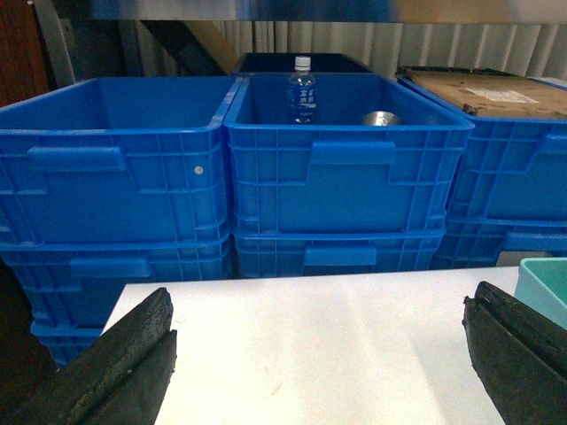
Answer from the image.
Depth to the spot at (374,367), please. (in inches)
Around 15.1 in
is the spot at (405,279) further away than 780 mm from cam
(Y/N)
N
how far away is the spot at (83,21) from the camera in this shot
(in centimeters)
Around 83.4 cm
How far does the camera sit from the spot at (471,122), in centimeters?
Around 46.2 cm
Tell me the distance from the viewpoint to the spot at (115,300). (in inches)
Around 21.0 in
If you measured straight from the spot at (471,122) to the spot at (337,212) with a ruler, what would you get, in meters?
Around 0.209 m
